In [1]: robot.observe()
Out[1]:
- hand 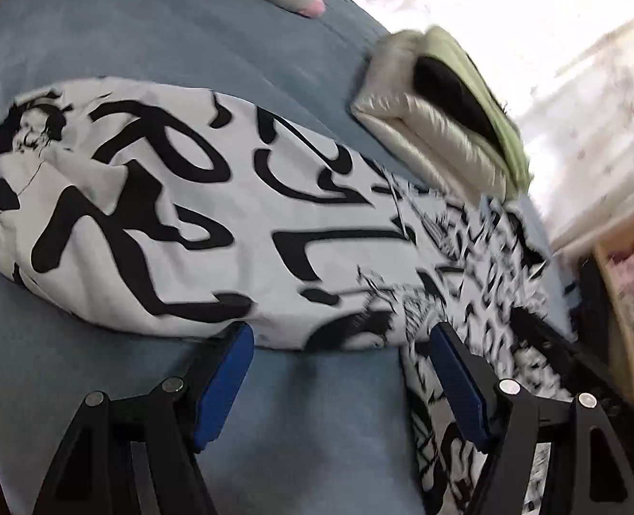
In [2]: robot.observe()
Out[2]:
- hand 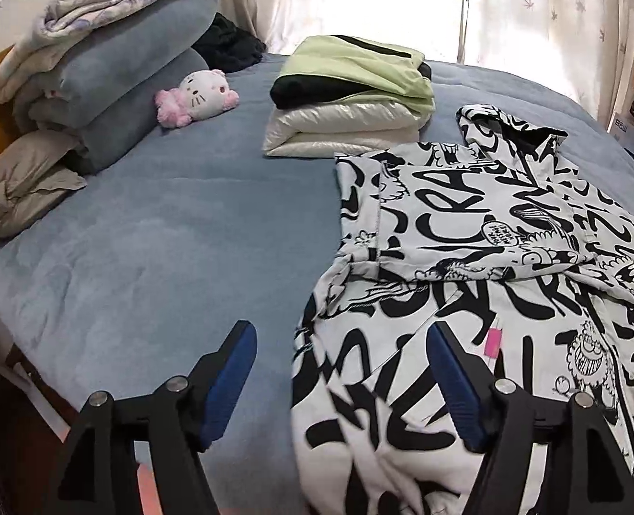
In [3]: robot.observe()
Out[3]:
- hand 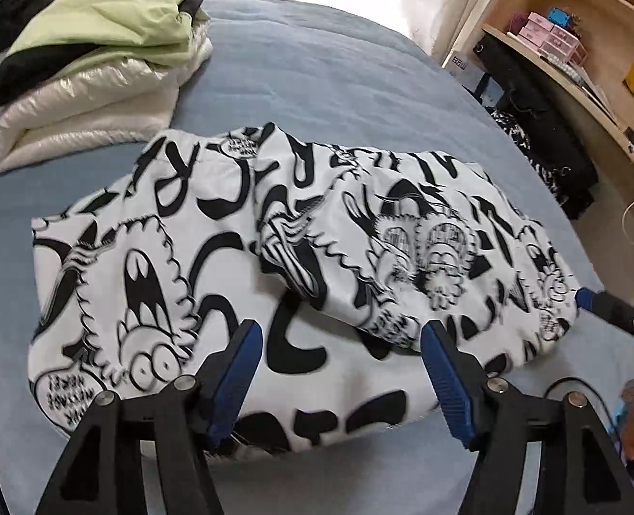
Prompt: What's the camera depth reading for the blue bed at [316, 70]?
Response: Approx. 18.1 inches

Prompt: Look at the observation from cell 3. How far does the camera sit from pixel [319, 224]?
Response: Approx. 8.1 inches

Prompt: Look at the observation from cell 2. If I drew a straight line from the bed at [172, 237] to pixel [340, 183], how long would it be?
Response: Approx. 9.7 inches

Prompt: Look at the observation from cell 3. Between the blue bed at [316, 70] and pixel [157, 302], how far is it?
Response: Approx. 18.9 inches

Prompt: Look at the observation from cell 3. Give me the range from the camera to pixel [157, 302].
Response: Approx. 6.8 inches

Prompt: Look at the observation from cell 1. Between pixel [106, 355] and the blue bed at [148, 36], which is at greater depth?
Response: The blue bed at [148, 36]

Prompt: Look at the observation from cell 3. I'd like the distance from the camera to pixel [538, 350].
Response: Approx. 9.4 inches

